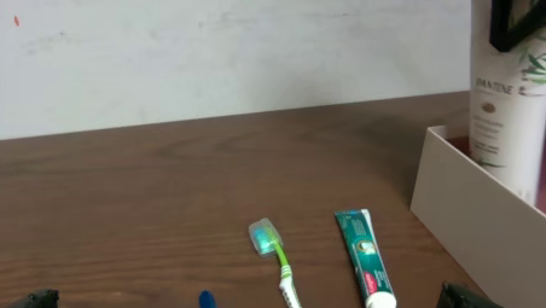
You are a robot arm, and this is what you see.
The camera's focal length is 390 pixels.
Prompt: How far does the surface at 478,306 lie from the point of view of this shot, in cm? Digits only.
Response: 8.2

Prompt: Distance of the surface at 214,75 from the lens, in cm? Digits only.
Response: 60.1

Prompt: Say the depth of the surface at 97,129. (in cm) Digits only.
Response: 59.6

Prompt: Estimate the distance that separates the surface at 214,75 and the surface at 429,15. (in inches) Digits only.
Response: 13.5

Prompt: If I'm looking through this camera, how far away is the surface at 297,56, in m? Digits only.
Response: 0.614

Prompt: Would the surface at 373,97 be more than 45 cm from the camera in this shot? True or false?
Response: true

